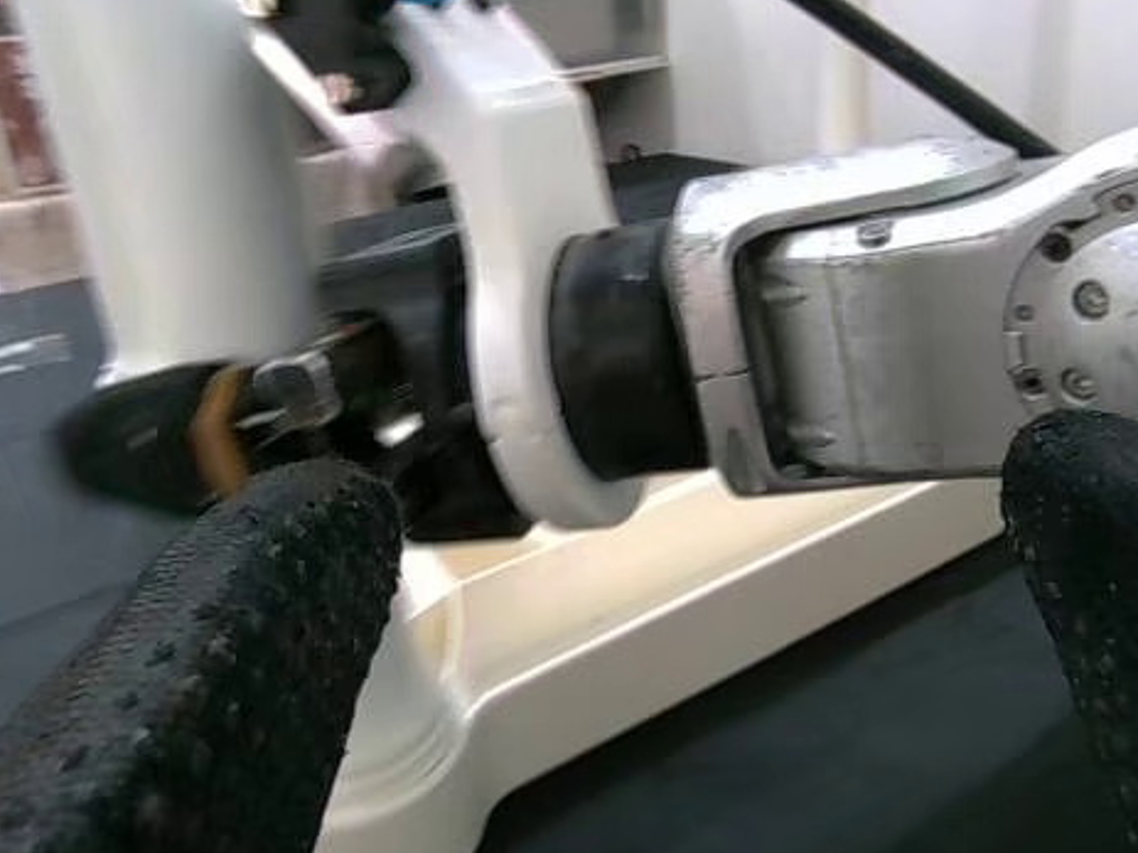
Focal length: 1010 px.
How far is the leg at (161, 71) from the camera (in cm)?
20.3
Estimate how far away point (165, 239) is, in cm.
19.5
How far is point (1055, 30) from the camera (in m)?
0.713
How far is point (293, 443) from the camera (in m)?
0.192
